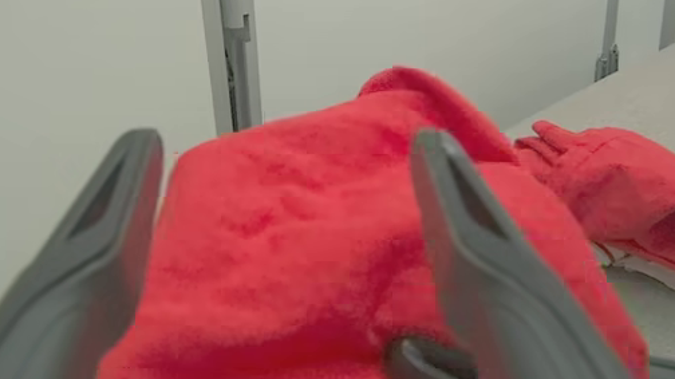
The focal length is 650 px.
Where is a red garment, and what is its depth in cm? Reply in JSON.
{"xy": [666, 210], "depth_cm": 41.9}
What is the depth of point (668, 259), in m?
0.439
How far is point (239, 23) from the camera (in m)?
0.781
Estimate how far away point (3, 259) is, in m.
0.638
